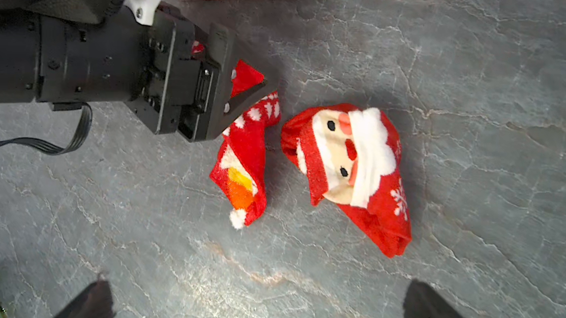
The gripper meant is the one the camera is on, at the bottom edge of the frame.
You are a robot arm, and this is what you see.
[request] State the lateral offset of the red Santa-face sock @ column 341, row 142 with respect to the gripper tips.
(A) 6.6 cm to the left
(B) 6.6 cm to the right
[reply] B
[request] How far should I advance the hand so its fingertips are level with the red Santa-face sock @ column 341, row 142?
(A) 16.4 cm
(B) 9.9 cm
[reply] A
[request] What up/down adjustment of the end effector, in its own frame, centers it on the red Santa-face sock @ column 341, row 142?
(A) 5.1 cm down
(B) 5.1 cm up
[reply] A
